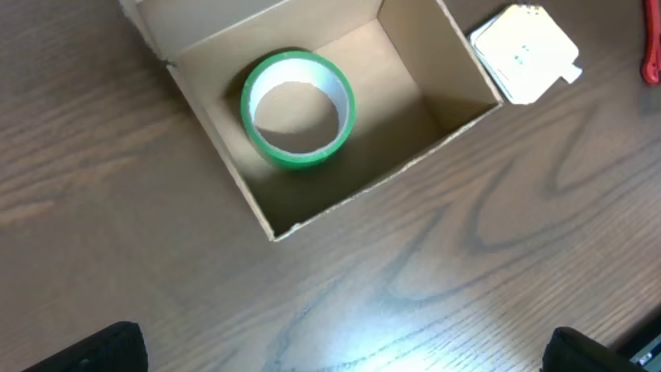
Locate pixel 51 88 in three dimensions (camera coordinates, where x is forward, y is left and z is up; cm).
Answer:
(37.2, 23.6, 8.2)

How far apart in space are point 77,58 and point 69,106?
43 mm

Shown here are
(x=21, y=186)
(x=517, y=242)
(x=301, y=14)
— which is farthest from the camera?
(x=517, y=242)

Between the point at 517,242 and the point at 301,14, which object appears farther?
the point at 517,242

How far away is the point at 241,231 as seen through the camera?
1.229 feet

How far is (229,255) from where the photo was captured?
371 mm

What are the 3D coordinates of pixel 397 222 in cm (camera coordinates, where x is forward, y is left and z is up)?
(39.0, -6.1, -3.3)

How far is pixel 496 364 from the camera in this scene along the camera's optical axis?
38.4 centimetres

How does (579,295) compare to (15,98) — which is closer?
(15,98)

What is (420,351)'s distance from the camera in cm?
37.8

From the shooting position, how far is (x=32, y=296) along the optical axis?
351 mm

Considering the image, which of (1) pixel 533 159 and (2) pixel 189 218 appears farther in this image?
(1) pixel 533 159

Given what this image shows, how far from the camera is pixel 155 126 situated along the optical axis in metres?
0.38

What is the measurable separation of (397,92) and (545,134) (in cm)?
15.2

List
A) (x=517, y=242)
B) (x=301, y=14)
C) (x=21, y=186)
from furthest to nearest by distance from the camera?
(x=517, y=242) > (x=21, y=186) > (x=301, y=14)

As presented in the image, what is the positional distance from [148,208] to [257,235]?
3.70 inches

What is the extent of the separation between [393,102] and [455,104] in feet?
0.19

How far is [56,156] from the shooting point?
366 millimetres

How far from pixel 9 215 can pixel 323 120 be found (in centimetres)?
27.0

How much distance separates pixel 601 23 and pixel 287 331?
0.44 m

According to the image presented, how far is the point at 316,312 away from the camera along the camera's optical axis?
373 mm

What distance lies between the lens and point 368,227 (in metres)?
0.39

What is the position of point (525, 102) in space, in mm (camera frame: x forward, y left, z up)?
(405, -185, 79)
